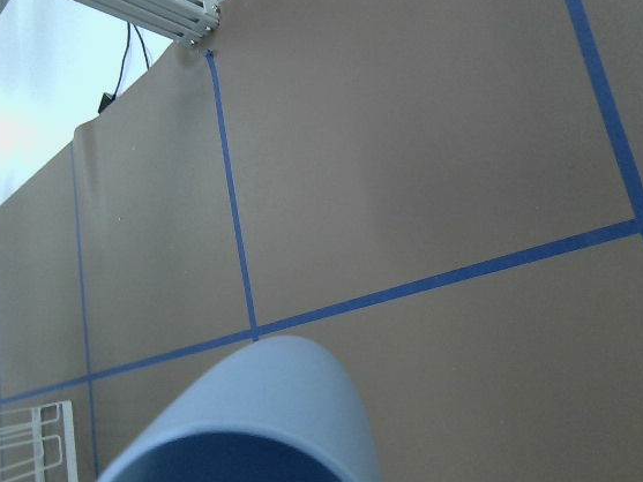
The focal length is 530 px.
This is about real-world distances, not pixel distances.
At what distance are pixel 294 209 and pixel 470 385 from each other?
0.247 metres

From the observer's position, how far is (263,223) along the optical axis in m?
0.586

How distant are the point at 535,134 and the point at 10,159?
140.3 centimetres

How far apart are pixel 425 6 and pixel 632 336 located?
1.023 ft

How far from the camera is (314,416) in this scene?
151 mm

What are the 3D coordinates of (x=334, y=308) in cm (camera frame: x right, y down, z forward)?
(1.2, 6.5, 51.3)

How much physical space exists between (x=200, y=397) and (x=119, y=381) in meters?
0.689

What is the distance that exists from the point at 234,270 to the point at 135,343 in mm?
235

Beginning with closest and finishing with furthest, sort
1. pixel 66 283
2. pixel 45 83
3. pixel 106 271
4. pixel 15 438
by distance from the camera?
pixel 106 271
pixel 66 283
pixel 15 438
pixel 45 83

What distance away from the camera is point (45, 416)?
36.74 inches

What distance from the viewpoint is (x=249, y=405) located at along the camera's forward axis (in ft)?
0.482

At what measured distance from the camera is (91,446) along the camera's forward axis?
0.820 meters

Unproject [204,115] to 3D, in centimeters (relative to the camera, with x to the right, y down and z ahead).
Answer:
(-14.6, -15.7, 66.7)

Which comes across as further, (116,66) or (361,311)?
(116,66)

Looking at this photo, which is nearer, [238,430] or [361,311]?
[238,430]

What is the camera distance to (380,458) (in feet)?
1.540

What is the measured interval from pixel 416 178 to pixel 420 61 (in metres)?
0.102

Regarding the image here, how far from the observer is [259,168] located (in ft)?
1.950

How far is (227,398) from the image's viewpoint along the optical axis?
0.150m

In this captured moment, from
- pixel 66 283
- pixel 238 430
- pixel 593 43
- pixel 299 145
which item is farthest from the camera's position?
pixel 66 283

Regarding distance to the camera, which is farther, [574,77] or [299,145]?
[299,145]

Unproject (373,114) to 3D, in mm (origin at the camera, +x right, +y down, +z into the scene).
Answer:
(48, -118, 492)

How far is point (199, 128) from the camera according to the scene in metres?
0.673
